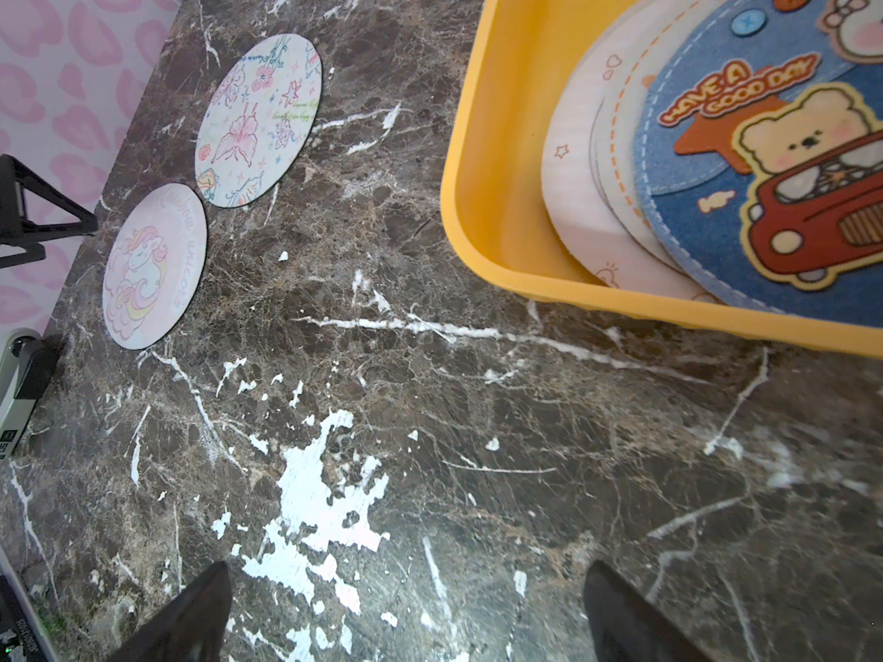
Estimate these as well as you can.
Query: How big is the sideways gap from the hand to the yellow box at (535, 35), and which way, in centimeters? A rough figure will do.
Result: 8 right
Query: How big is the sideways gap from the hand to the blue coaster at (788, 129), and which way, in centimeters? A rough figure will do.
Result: 17 right
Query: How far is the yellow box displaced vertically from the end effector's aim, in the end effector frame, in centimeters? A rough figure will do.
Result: 14 up
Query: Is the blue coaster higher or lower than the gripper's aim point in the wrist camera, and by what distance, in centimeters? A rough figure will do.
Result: 9 up
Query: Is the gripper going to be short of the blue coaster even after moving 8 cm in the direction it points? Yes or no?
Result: Yes.
